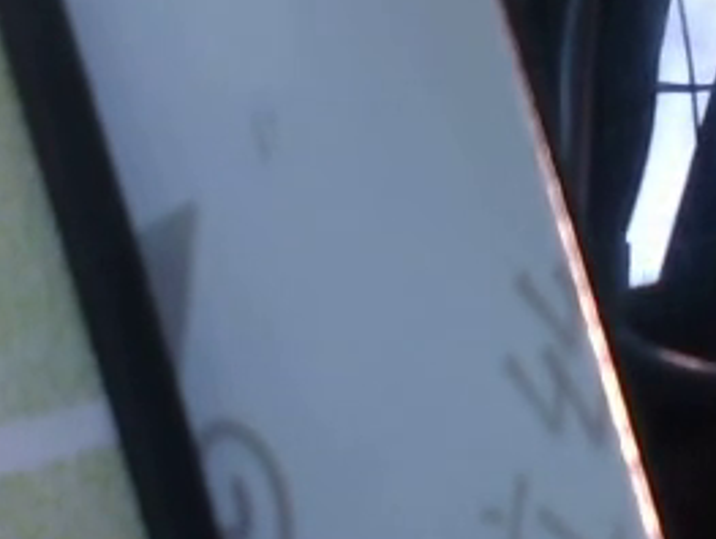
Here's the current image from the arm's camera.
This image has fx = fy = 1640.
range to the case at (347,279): 7.6 cm
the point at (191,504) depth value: 9.2 cm
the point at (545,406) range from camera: 6.6 cm
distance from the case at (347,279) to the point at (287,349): 0.7 cm
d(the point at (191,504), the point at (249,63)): 2.7 cm
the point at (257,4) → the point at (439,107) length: 1.3 cm
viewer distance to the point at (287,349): 8.1 cm
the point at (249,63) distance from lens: 7.9 cm
